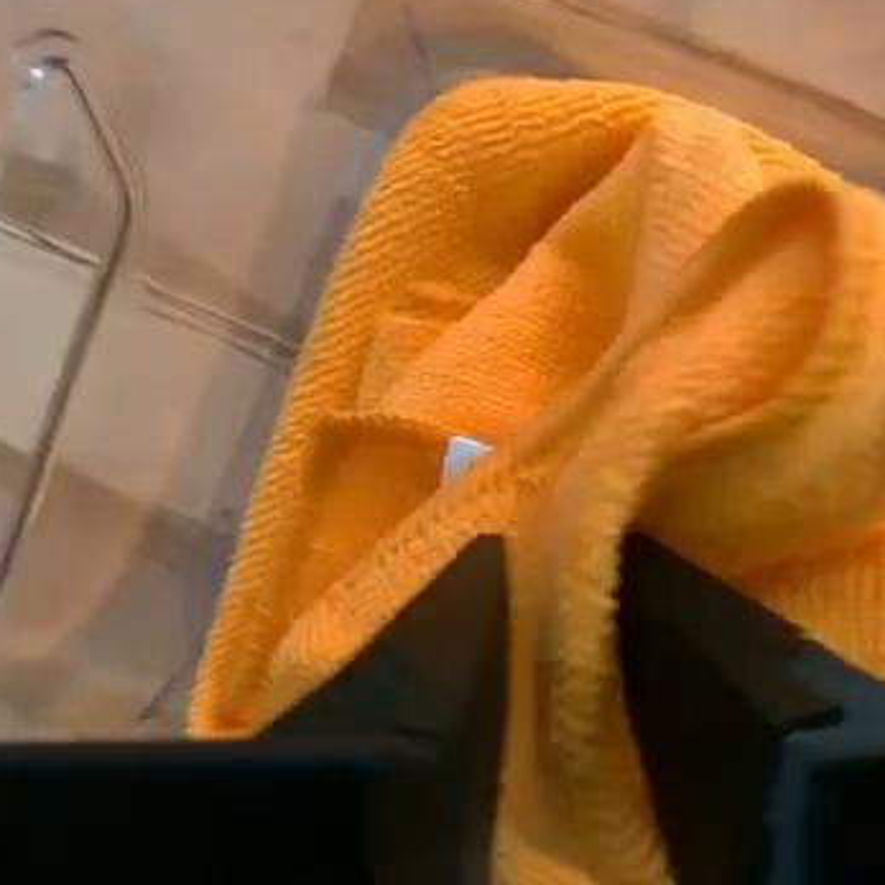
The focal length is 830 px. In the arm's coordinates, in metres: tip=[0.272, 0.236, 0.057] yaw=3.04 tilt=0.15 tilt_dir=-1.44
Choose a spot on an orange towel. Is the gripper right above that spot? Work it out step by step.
Orange towel: pixel (733, 373)
Where the gripper would land: (572, 569)
Gap right in the picture: about 0.017 m
Gap up in the picture: about 0.027 m
Picture right, in the arm's axes = (cos(yaw), sin(yaw)) = (cos(3.04), sin(3.04)) = (-0.995, 0.101)
Picture up, in the arm's axes = (-sin(yaw), cos(yaw)) = (-0.101, -0.995)
Move = gap right * picture right + gap up * picture up = 0.017 * (-0.995, 0.101) + 0.027 * (-0.101, -0.995) = (-0.020, -0.025) m
Target = tip + move = (0.272, 0.236) + (-0.020, -0.025) = (0.252, 0.211) m
Distance to move = sqrt((-0.020)^2 + (-0.025)^2) = 0.032 m
Lined up (within 0.02 m)? 0.032 >= 0.02, so no
